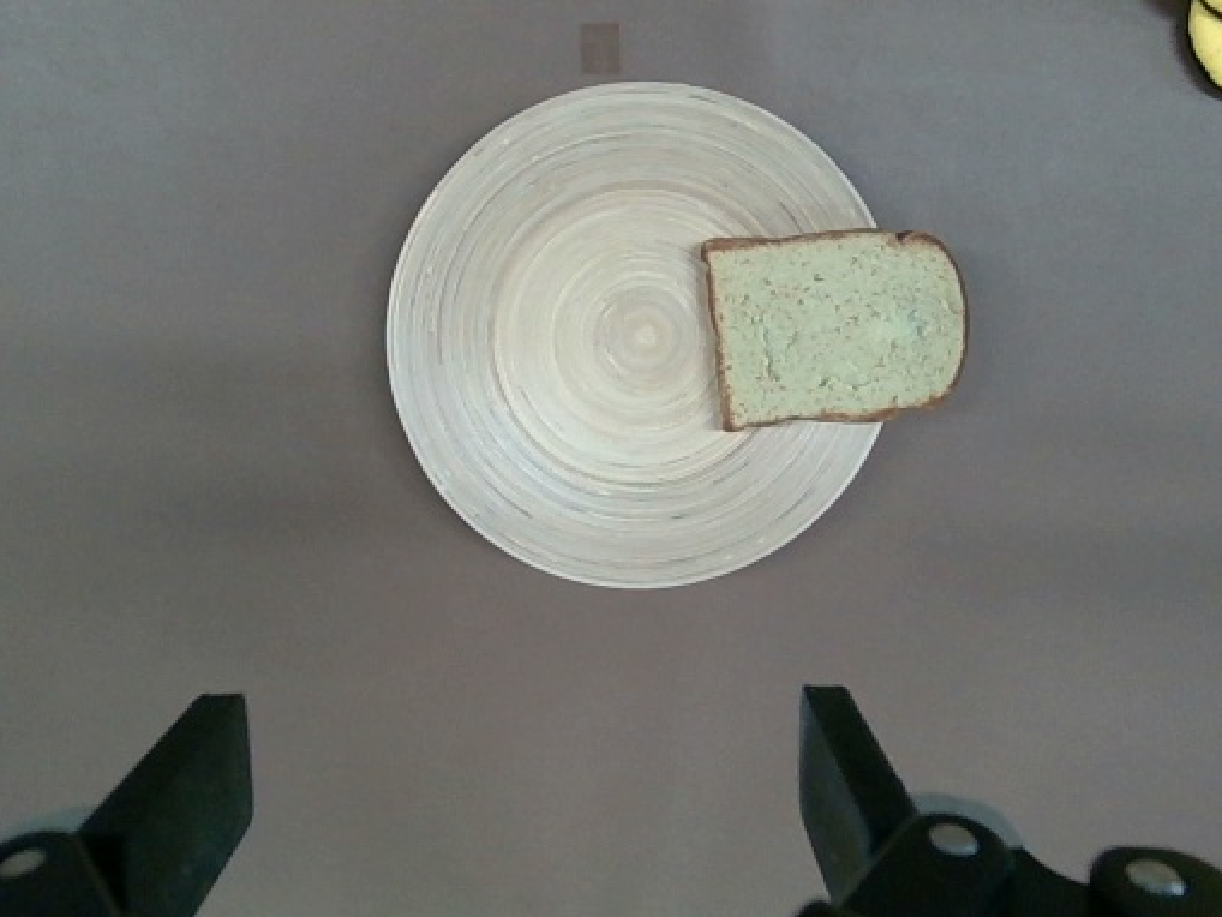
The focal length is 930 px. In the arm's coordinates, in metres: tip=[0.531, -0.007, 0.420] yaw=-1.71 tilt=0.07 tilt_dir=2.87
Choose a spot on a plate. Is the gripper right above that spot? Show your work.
Plate: at (550, 334)
Spot straight below the gripper: (578, 347)
Offset right in the image ≈ -0.016 m
Offset up in the image ≈ 0.009 m
Image right, in the arm's axes = (cos(yaw), sin(yaw)) = (cos(-1.71), sin(-1.71)) = (-0.139, -0.990)
Image up, in the arm's axes = (-sin(yaw), cos(yaw)) = (0.990, -0.139)
Move = offset right × image right + offset up × image up = -0.016 × (-0.139, -0.990) + 0.009 × (0.990, -0.139) = (0.011, 0.015) m
Goal = tip + move = (0.531, -0.007) + (0.011, 0.015) = (0.542, 0.008) m
Distance to move = √(0.011² + 0.015²) = 0.019 m
Lined up (within 0.02 m)? 0.019 < 0.02, so yes
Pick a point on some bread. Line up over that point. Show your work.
Bread: at (839, 327)
Spot straight below the gripper: (578, 347)
Offset right in the image ≈ 0.150 m
Offset up in the image ≈ 0.016 m
Image right, in the arm's axes = (cos(yaw), sin(yaw)) = (cos(-1.71), sin(-1.71)) = (-0.139, -0.990)
Image up, in the arm's axes = (-sin(yaw), cos(yaw)) = (0.990, -0.139)
Move = offset right × image right + offset up × image up = 0.150 × (-0.139, -0.990) + 0.016 × (0.990, -0.139) = (-0.005, -0.151) m
Goal = tip + move = (0.531, -0.007) + (-0.005, -0.151) = (0.526, -0.158) m
Distance to move = √((-0.005)² + (-0.151)²) = 0.151 m
Already lined up (within 0.02 m)? 0.151 ≥ 0.02, so no
